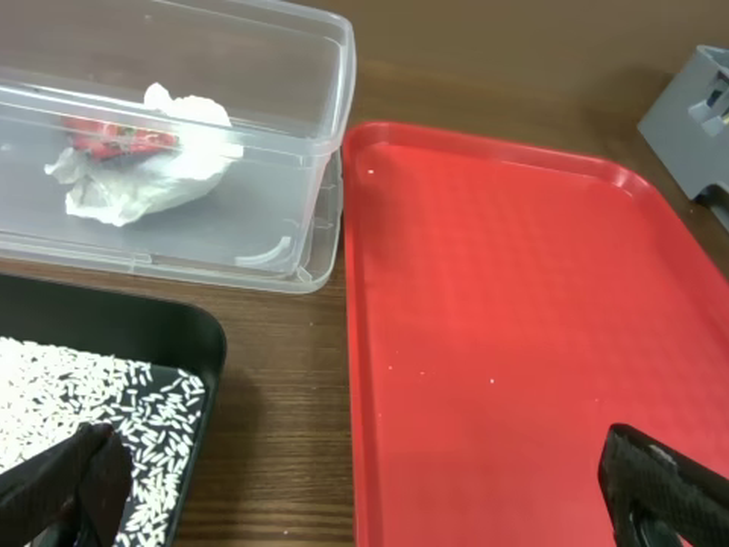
Q1. Using depth, how far is the spot at x=110, y=67 from the spot at x=378, y=459 in mm?
A1. Somewhere around 357 mm.

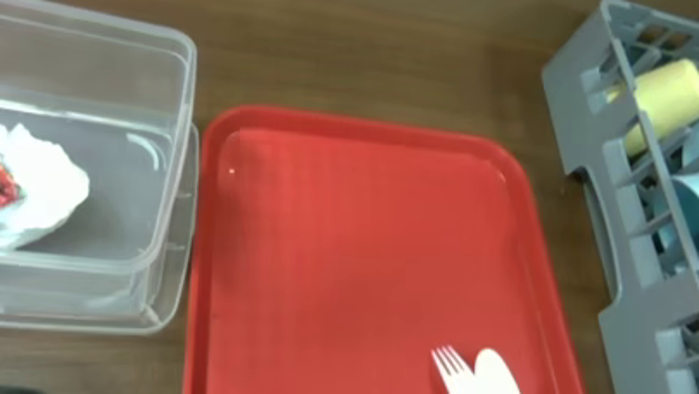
Q2. Using depth, how far is the spot at x=287, y=381 from the spot at x=61, y=0 in mm?
A2. Somewhere around 405 mm.

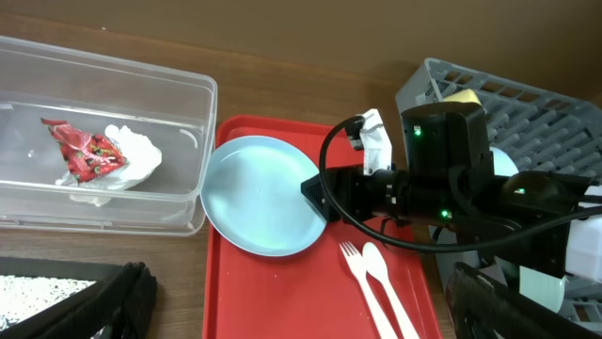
Q3. Using depth, how far is the spot at x=416, y=234 from the spot at x=591, y=184 in mm?
A3. Somewhere around 275 mm.

